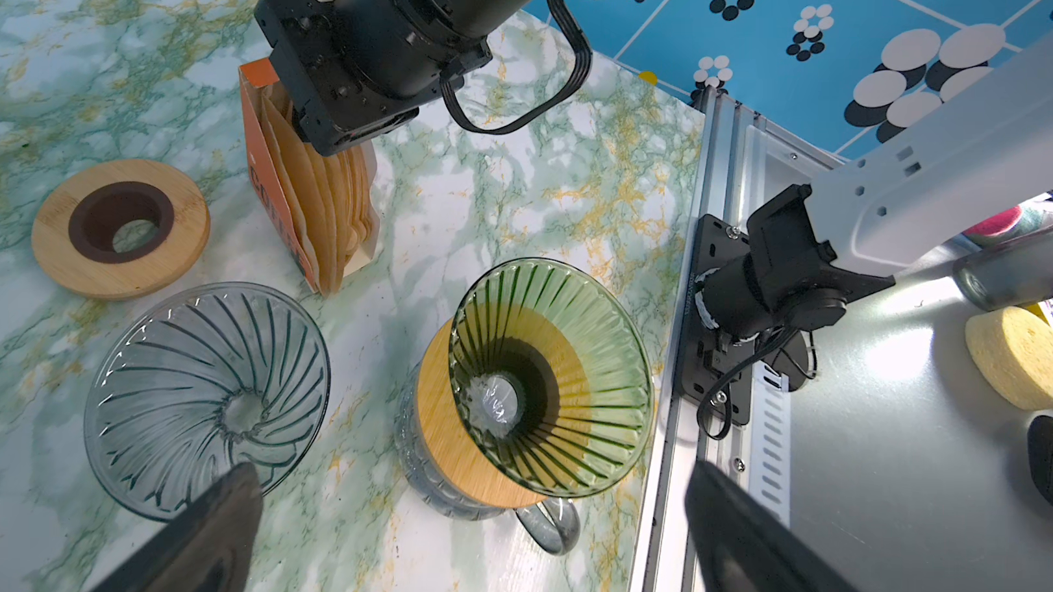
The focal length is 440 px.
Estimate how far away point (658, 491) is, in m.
0.344
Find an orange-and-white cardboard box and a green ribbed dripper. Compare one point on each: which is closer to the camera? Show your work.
Orange-and-white cardboard box: pixel (316, 203), depth ~ 29.3 cm
Green ribbed dripper: pixel (550, 376), depth ~ 24.2 cm
Depths: 24.2 < 29.3
Closer: green ribbed dripper
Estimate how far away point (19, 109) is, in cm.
34.1
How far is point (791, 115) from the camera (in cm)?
58.7
